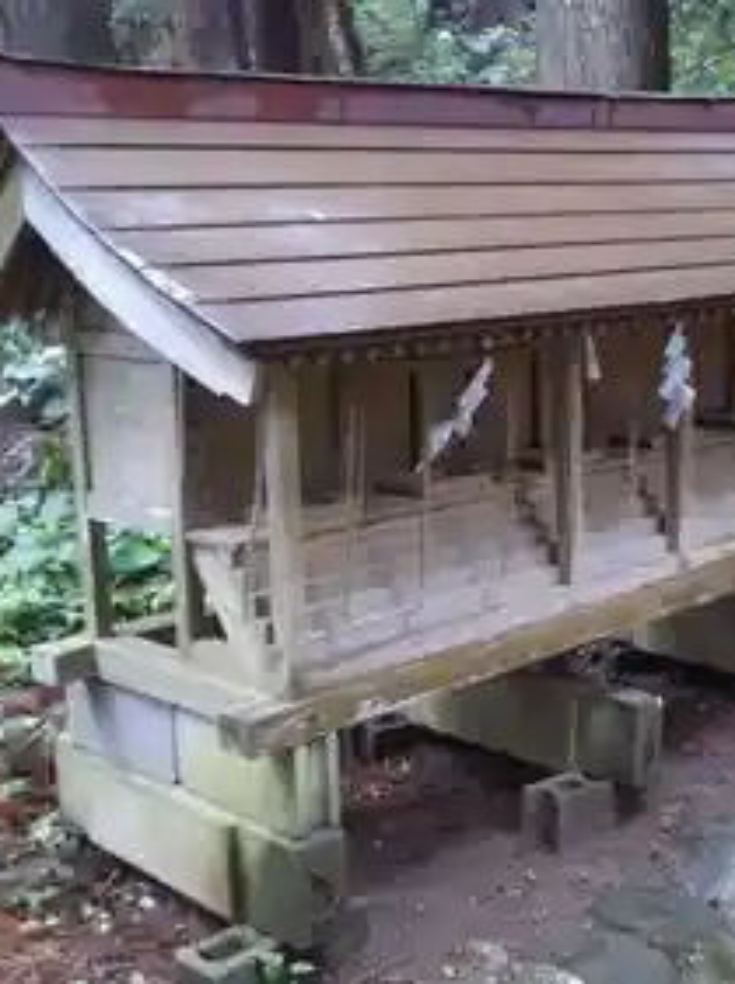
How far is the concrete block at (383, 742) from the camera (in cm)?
667.2
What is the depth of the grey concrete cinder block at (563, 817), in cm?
585.2
